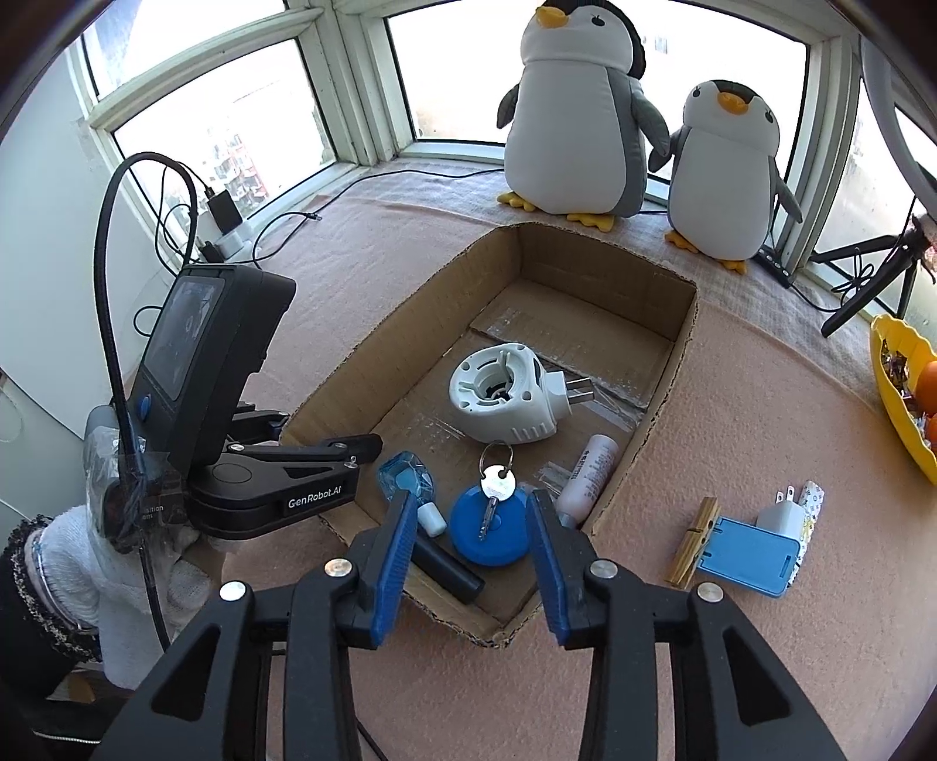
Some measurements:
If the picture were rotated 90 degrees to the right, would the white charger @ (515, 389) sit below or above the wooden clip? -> Above.
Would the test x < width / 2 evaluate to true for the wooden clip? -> No.
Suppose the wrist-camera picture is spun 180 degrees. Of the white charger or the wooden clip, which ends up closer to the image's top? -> The wooden clip.
